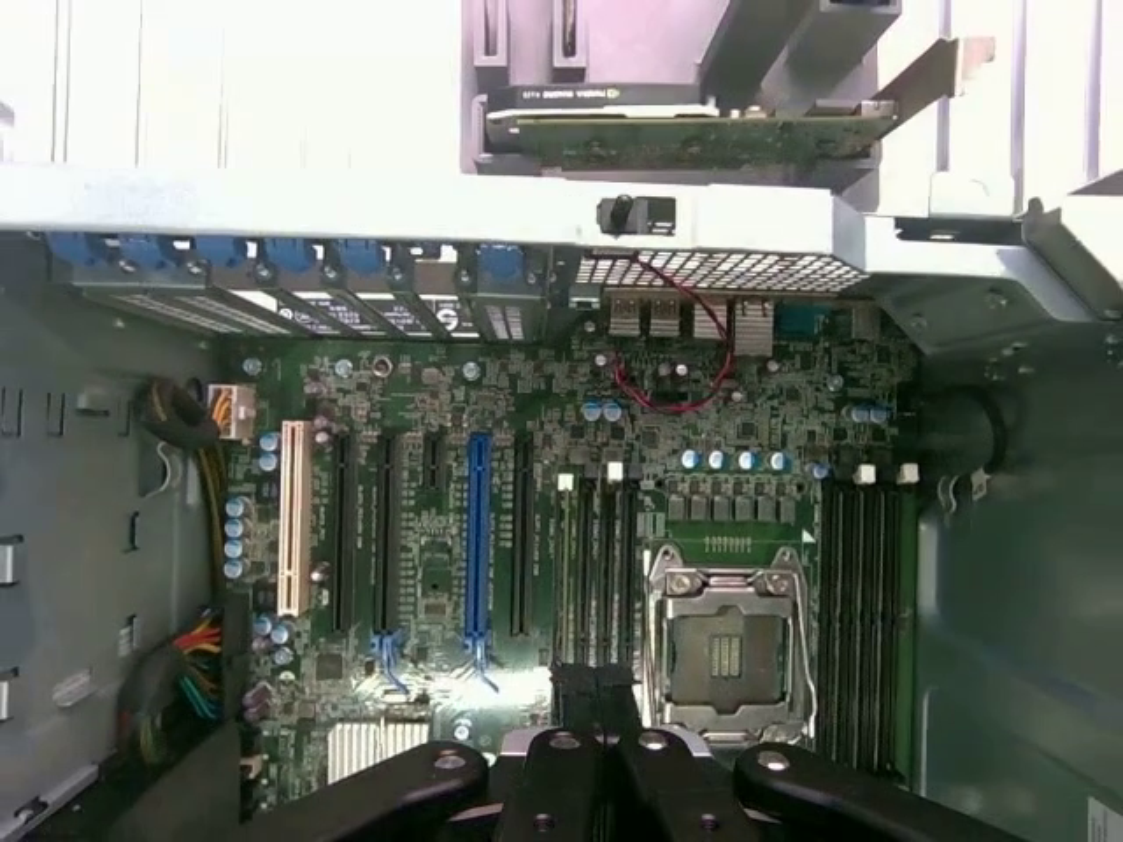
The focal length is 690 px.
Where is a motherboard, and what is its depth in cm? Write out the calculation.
Position in the image: (462, 518)
Endpoints: (227, 574), (823, 539)
Size in pixels = sqrt((823 - 227)^2 + (574 - 539)^2) = 597 px
Physical size: about 27.3 cm
Depth = focal length * physical size / size in pixels = 690 * 27.3 / 597 = 31.6 cm
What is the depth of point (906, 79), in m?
0.253
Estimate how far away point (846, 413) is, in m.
0.325
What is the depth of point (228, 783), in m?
0.281
